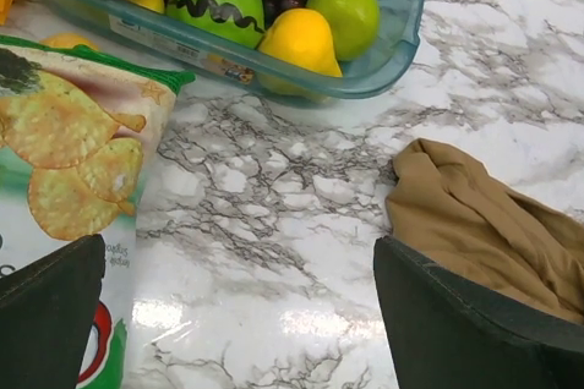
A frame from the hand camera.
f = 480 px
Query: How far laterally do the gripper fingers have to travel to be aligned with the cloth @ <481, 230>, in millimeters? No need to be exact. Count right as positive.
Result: 206
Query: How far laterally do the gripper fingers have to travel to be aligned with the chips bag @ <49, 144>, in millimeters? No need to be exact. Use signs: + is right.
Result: -118
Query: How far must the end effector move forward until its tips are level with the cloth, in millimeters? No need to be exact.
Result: 162
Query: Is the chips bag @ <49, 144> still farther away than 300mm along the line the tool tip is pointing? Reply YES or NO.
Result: NO
